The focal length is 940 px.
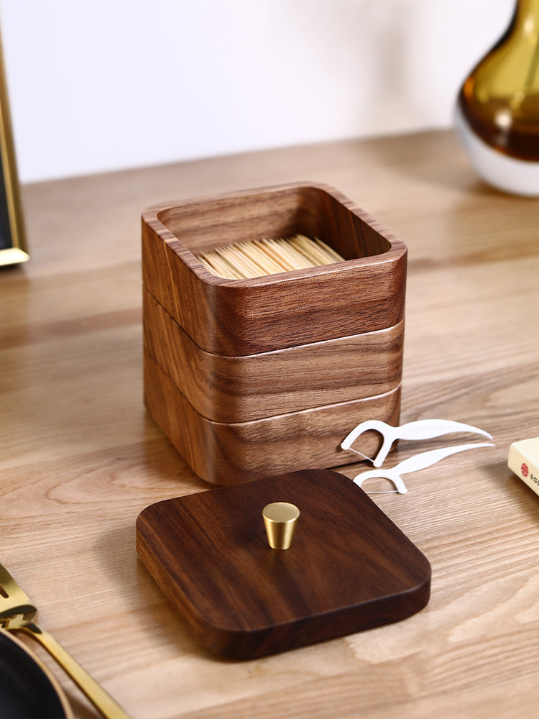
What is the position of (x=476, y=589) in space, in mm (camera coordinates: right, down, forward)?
(114, 127, 519)

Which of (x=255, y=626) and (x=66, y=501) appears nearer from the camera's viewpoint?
(x=255, y=626)

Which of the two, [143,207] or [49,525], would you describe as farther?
[143,207]

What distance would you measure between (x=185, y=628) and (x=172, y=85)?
2.56 ft

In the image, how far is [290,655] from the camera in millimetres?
472

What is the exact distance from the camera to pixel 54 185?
3.57ft

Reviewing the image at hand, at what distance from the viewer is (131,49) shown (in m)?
1.08

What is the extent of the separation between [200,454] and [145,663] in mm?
154

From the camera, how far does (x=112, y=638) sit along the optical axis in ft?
1.60

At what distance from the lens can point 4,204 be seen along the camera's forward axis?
0.86 metres

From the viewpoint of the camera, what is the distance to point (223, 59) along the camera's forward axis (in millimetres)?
1125

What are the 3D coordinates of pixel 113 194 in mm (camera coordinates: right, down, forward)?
(-176, -186, 1063)

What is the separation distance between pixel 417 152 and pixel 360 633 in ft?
2.73

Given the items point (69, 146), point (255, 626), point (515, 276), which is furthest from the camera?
point (69, 146)

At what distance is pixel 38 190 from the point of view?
1.07 m

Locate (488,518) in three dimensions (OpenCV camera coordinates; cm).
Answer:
(13, 10, 58)

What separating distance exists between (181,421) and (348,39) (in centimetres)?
73

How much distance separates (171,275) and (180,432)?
0.11 metres

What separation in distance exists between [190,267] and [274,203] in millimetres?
138

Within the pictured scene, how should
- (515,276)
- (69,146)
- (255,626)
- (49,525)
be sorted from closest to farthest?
1. (255,626)
2. (49,525)
3. (515,276)
4. (69,146)

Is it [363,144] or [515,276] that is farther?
[363,144]

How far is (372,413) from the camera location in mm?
608

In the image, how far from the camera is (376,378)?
1.95 feet
